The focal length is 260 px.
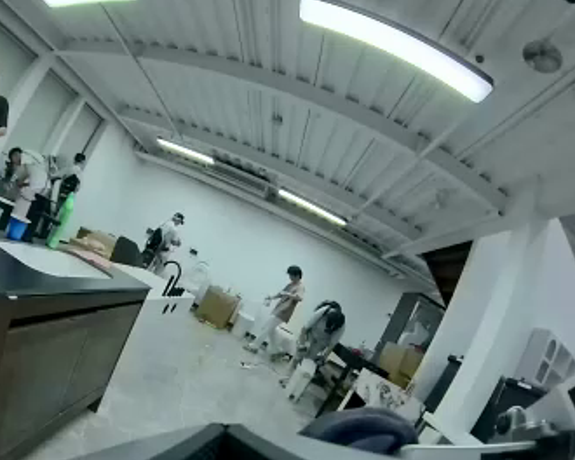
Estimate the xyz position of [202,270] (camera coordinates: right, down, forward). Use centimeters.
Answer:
(-153.5, 72.4, 462.9)

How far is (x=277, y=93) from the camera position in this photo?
2513mm

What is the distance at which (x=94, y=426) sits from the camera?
2.607 ft

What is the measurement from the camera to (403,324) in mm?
3427

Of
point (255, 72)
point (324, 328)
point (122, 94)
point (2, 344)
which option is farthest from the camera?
point (122, 94)

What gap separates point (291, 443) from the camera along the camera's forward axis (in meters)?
0.07

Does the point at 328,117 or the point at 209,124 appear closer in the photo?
the point at 328,117

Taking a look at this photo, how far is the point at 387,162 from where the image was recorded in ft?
10.36

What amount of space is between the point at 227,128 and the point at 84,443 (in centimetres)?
409.0

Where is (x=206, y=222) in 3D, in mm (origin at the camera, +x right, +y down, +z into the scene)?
(-1518, -185, 4914)

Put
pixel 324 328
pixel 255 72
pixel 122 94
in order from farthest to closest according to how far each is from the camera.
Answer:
pixel 122 94
pixel 324 328
pixel 255 72

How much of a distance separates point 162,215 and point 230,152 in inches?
78.15

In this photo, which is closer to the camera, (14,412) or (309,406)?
(14,412)

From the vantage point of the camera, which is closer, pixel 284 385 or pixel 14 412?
pixel 14 412

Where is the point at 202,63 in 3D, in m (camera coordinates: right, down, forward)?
(-0.763, -1.747, 2.515)

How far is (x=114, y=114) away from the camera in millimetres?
4114

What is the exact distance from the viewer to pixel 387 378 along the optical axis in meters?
2.65

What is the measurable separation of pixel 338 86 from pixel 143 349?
2894 millimetres

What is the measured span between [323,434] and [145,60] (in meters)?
3.56

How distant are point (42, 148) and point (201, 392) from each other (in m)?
4.36

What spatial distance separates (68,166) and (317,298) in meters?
4.92

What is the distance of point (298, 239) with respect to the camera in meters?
5.02

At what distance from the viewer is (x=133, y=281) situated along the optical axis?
978 millimetres
